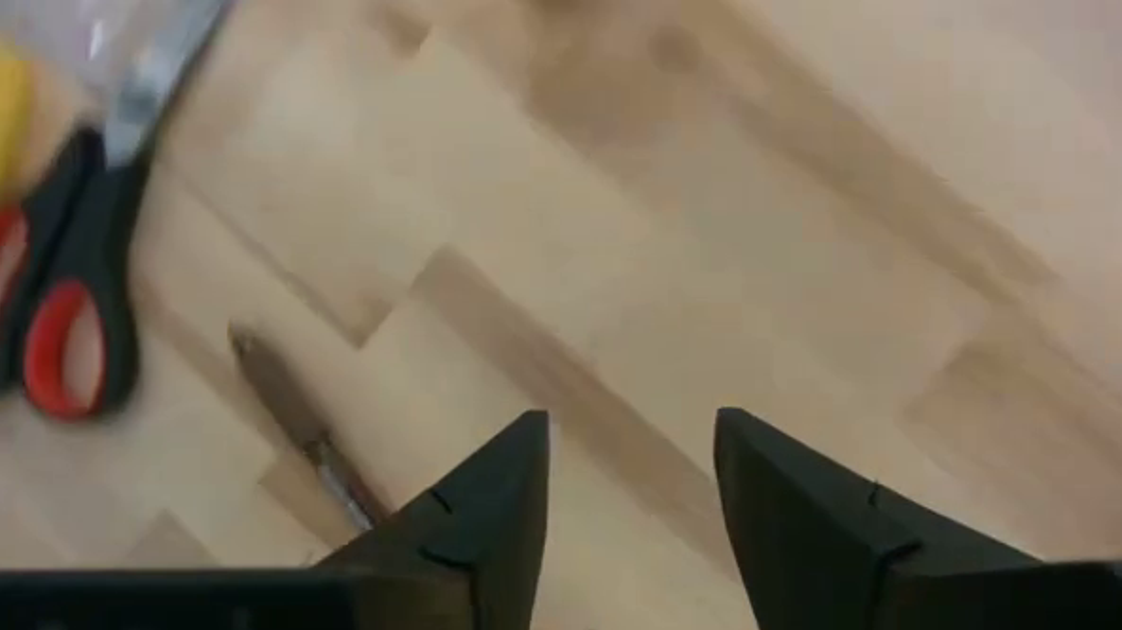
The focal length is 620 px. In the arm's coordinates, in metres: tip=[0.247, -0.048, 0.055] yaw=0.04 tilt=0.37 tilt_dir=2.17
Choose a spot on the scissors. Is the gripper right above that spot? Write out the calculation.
Scissors: at (70, 224)
Going straight down, the gripper lands at: (673, 396)
Gap right in the picture ≈ -0.191 m
Gap up in the picture ≈ 0.052 m
Picture right, in the arm's axes = (cos(yaw), sin(yaw)) = (cos(0.04), sin(0.04)) = (0.999, 0.040)
Picture up, in the arm's axes = (-sin(yaw), cos(yaw)) = (-0.040, 0.999)
Move = gap right × picture right + gap up × picture up = -0.191 × (0.999, 0.040) + 0.052 × (-0.040, 0.999) = (-0.193, 0.044) m
Target = tip + move = (0.247, -0.048) + (-0.193, 0.044) = (0.054, -0.004) m
Length of the move = √((-0.193)² + 0.044²) = 0.198 m
Lined up (within 0.02 m)? 0.198 ≥ 0.02, so no
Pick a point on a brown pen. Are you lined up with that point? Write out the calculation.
Brown pen: at (273, 381)
Going straight down, the gripper lands at: (673, 396)
Gap right in the picture ≈ -0.125 m
Gap up in the picture ≈ 0.002 m
Picture right, in the arm's axes = (cos(yaw), sin(yaw)) = (cos(0.04), sin(0.04)) = (0.999, 0.040)
Picture up, in the arm's axes = (-sin(yaw), cos(yaw)) = (-0.040, 0.999)
Move = gap right × picture right + gap up × picture up = -0.125 × (0.999, 0.040) + 0.002 × (-0.040, 0.999) = (-0.125, -0.003) m
Target = tip + move = (0.247, -0.048) + (-0.125, -0.003) = (0.122, -0.051) m
Length of the move = √((-0.125)² + (-0.003)²) = 0.125 m
Lined up (within 0.02 m)? 0.125 ≥ 0.02, so no
